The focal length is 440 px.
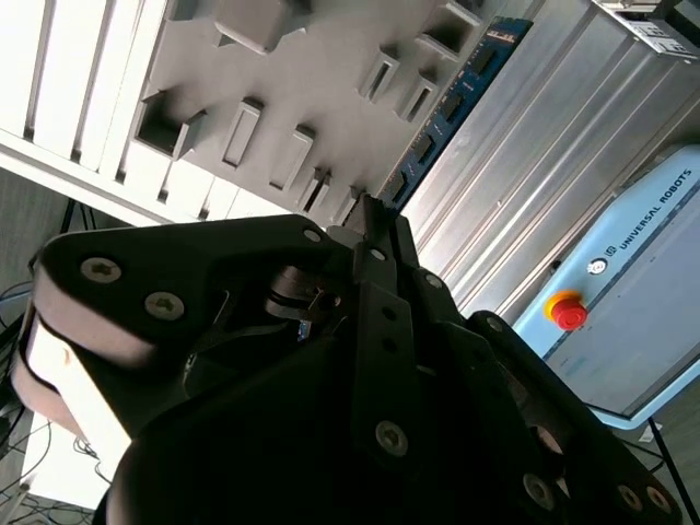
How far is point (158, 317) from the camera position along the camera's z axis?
7.3 cm

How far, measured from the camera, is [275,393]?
0.072 meters

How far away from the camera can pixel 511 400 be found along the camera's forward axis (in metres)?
0.087

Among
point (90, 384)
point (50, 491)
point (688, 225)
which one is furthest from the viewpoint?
point (50, 491)

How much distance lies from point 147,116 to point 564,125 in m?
0.339

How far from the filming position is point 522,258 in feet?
1.411

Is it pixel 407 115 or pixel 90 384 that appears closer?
pixel 90 384

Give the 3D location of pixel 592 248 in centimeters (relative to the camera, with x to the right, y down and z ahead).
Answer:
(21.5, -0.9, 38.1)

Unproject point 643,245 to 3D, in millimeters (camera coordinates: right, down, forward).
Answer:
(263, -12, 383)

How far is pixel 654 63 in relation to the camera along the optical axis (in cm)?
33.9

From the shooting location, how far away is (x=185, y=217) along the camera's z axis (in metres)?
0.411

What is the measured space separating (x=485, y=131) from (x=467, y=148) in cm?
1.9

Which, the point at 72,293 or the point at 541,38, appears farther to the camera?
the point at 541,38

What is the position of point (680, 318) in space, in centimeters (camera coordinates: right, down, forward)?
(34.0, 6.1, 43.9)

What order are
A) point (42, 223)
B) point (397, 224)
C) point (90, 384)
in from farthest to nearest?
point (42, 223) > point (397, 224) > point (90, 384)

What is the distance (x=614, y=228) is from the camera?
1.215 ft

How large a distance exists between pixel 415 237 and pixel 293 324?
31.6 cm

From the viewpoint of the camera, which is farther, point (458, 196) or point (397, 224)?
point (458, 196)

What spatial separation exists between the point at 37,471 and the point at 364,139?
7.054 feet

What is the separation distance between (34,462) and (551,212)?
7.234 feet

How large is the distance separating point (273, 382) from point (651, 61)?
0.405 metres

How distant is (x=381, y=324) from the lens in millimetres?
93

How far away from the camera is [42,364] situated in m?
0.081
